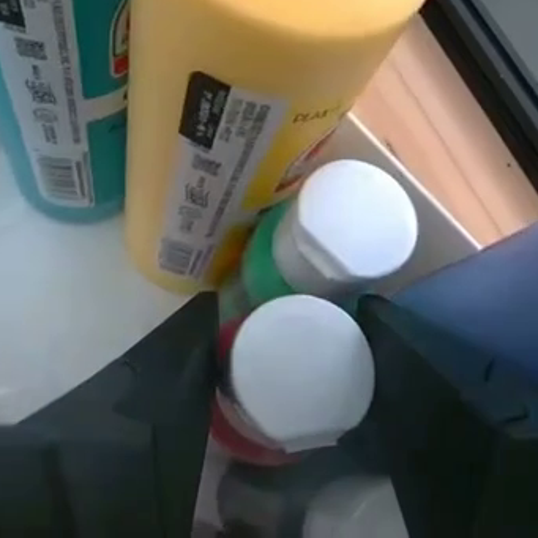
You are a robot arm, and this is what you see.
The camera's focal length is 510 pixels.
Question: Give the fingertip-relative position of the tall yellow bottle at (x=262, y=43), gripper frame.
A: 8 mm left, 58 mm up, 16 mm back
B: 8 mm left, 58 mm down, 16 mm back
Answer: A: 8 mm left, 58 mm up, 16 mm back

Question: Figure out whether the tall teal bottle at (x=38, y=18) lies left or right of the hand.
A: left
B: right
Answer: A: left

Question: To reach the white cap at (x=347, y=232), how far do I go left or right, up or down, forward or back?
A: 9 mm right, 25 mm up, 1 mm back
B: 9 mm right, 25 mm down, 1 mm back
Answer: A: 9 mm right, 25 mm up, 1 mm back

